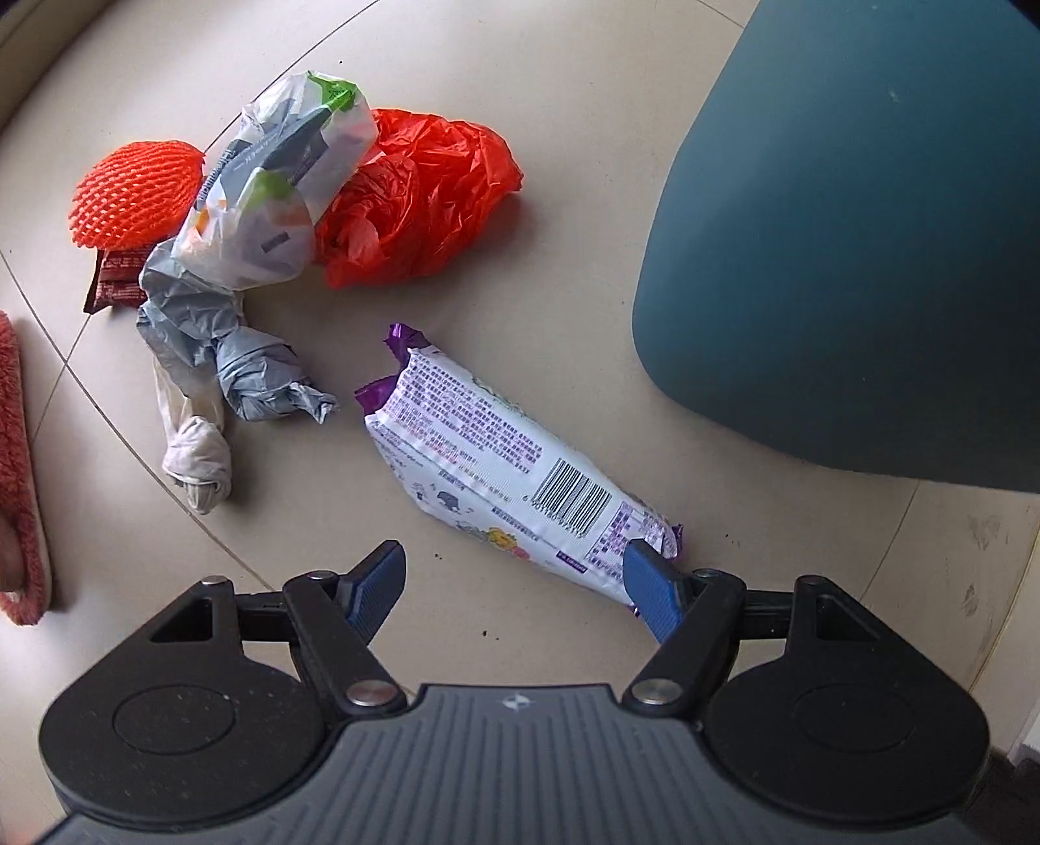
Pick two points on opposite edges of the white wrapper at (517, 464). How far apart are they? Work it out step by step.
Real size ≈ 6.4 cm
Endpoints: (466, 533), (545, 428)
Apparent size = sqrt((545 - 466)^2 + (533 - 428)^2) = 131 px
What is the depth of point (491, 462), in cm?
21.3
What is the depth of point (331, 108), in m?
0.179
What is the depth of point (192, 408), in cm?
23.3
